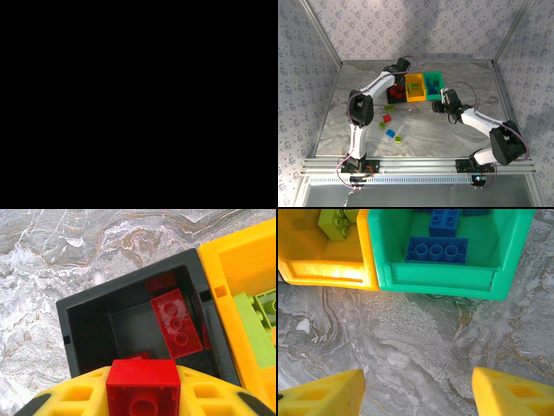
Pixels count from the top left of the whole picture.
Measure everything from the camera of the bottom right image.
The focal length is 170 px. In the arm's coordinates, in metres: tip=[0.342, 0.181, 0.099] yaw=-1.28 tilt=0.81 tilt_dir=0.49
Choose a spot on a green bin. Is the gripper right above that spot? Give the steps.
Green bin: at (441, 278)
Where the gripper would land: (434, 374)
Offset right in the picture: about 0.015 m
Offset up in the picture: about 0.082 m
Picture right, in the arm's axes = (cos(yaw), sin(yaw)) = (cos(-1.28), sin(-1.28)) = (0.287, -0.958)
Picture up, in the arm's axes = (-sin(yaw), cos(yaw)) = (0.958, 0.287)
Move = offset right * picture right + offset up * picture up = 0.015 * (0.287, -0.958) + 0.082 * (0.958, 0.287) = (0.083, 0.009) m
Goal = tip + move = (0.342, 0.181) + (0.083, 0.009) = (0.425, 0.190) m
Length of the move = sqrt(0.083^2 + 0.009^2) = 0.083 m
Lined up (within 0.02 m)? 0.083 >= 0.02, so no
